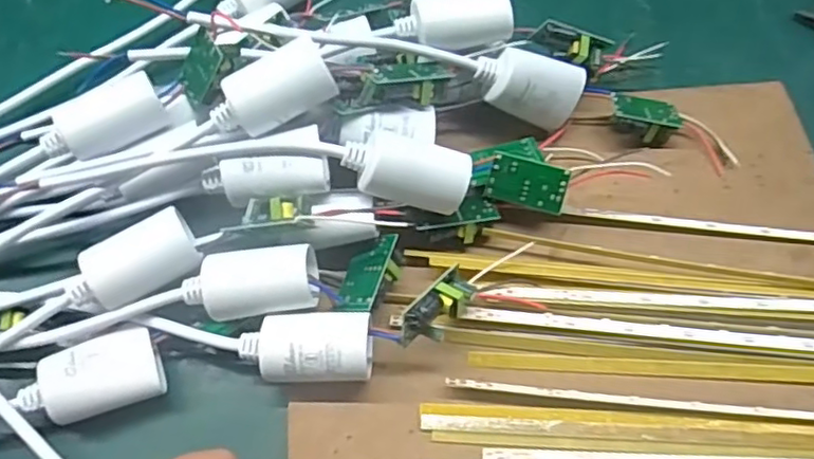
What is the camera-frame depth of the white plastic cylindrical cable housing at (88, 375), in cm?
26.6
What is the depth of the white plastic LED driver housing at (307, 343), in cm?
26.7
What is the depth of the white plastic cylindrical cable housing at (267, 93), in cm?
27.5
